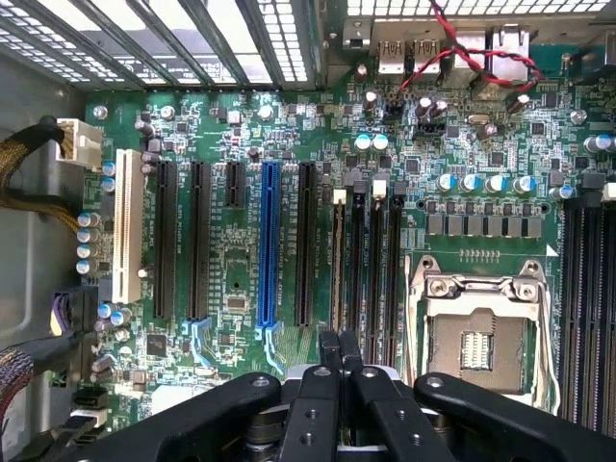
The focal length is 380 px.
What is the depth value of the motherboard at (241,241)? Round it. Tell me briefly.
About 0.22 metres from the camera.

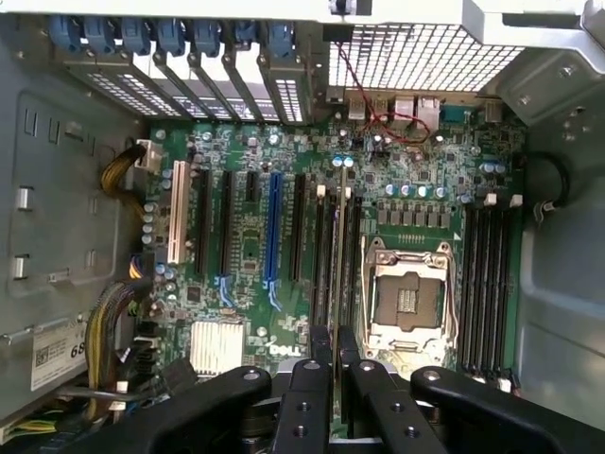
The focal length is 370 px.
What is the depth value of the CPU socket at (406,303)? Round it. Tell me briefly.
About 0.31 metres from the camera.

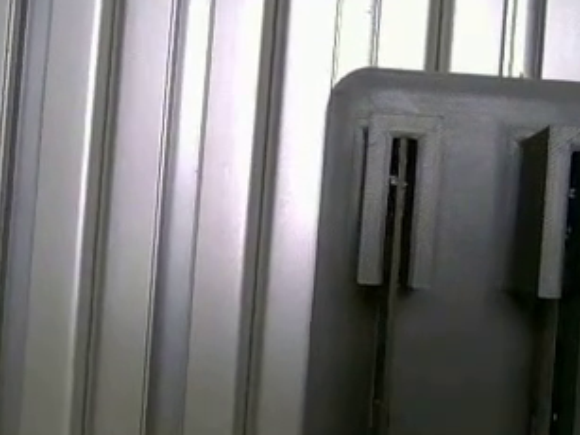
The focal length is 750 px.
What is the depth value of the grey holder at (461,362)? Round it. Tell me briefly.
About 0.17 metres from the camera.

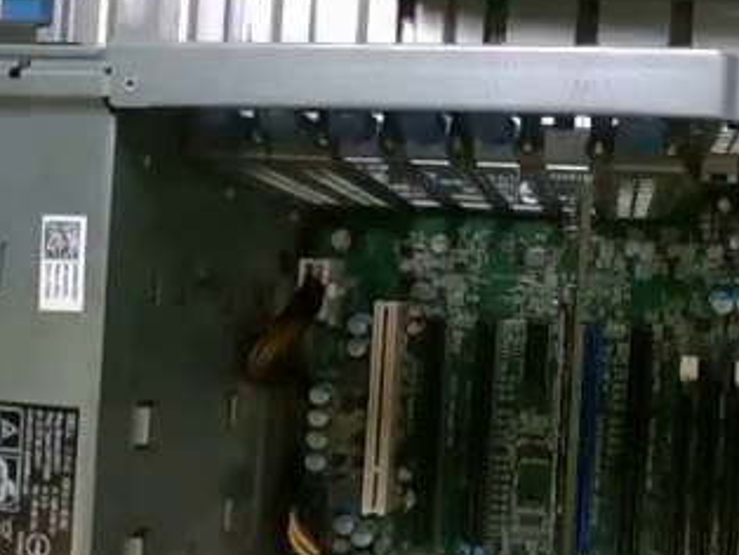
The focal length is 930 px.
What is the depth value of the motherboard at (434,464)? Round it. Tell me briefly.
About 0.37 metres from the camera.

